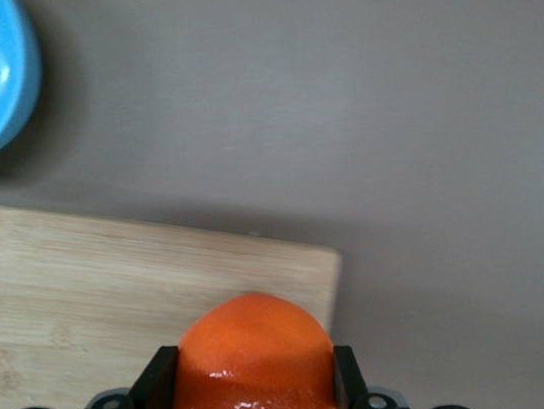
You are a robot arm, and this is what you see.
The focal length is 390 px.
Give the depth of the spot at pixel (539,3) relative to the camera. About 274 millimetres from the camera.
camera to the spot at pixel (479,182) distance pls Close to 283 millimetres.
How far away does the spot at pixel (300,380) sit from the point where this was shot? The spot at pixel (300,380) sits about 140 millimetres away.
